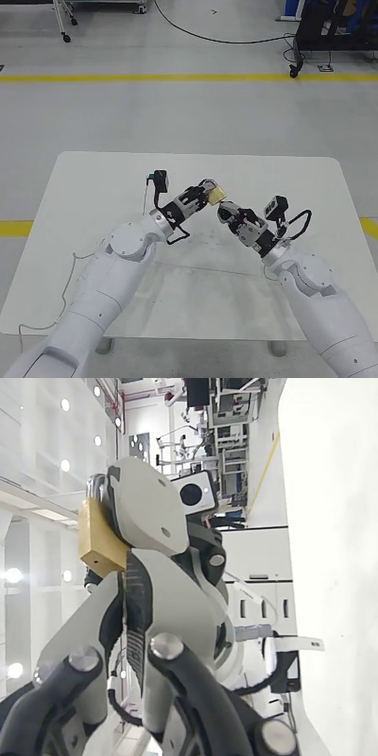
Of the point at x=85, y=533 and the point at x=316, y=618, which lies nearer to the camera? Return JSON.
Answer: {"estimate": "point at x=85, y=533"}
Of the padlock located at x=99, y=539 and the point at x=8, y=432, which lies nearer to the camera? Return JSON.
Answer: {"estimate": "padlock located at x=99, y=539"}
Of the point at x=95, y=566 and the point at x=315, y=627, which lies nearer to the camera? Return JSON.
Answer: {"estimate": "point at x=95, y=566"}
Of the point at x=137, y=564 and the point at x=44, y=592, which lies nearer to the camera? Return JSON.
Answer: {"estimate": "point at x=137, y=564"}
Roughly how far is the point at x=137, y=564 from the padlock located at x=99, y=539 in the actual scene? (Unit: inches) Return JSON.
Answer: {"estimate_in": 1.5}
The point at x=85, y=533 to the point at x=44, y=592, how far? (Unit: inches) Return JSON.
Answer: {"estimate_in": 200.2}
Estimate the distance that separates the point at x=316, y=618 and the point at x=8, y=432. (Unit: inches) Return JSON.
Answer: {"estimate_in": 178.7}
